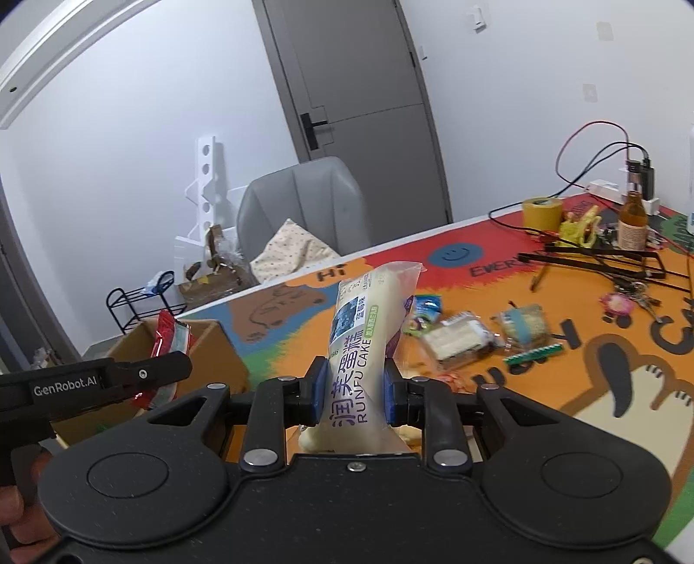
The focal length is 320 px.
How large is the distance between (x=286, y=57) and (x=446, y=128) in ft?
3.524

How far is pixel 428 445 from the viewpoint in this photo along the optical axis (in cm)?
6.2

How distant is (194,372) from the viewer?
0.894 ft

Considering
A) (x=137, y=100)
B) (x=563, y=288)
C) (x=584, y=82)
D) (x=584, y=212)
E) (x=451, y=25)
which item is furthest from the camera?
(x=137, y=100)

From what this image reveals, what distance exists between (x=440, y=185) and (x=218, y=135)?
1485 millimetres

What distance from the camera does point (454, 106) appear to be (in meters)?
1.501

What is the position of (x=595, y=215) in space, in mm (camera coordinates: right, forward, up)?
(381, 403, 112)

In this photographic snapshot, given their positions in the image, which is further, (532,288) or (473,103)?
(473,103)

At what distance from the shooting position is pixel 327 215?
116.0 cm

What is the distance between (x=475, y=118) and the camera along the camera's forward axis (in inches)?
53.18

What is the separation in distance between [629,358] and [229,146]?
210.1 cm

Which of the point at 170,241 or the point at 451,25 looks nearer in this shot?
the point at 451,25

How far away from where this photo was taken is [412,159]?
1985 mm

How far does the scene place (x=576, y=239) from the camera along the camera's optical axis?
42.3 cm

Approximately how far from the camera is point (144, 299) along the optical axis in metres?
2.073

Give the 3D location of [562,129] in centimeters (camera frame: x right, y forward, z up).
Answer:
(66.5, 80.1, 50.2)

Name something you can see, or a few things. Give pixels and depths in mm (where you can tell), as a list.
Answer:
- white Runfu cake packet (364, 347): 127 mm
- red packet (167, 342): 184 mm
- colourful mat (564, 360): 273 mm
- yellow tape roll (542, 213): 491 mm
- box (212, 351): 299 mm
- brown bottle (633, 221)

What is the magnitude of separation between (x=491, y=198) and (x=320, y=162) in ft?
2.914
